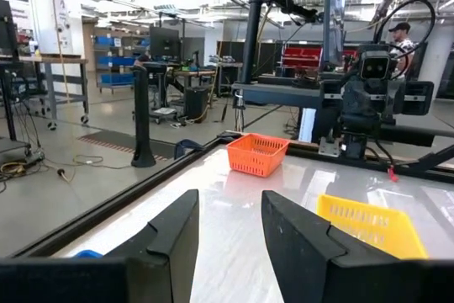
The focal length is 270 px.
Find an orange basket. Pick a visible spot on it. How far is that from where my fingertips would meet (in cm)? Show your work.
Where the fingertips would meet: pixel (232, 202), depth ≈ 11.0 cm
Orange basket: pixel (251, 160), depth ≈ 59.8 cm
Forward = object depth - fingertip depth = 59.8 - 11.0 = 48.8 cm
Right of the fingertips ≈ 8.9 cm
Down from the fingertips ≈ -0.6 cm
Straight-line distance = √(forward² + right² + down²) = √(48.8² + 8.9² + (-0.6)²) = 49.6 cm
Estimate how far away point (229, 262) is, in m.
0.340
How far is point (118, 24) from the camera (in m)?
5.535
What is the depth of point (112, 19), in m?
5.435
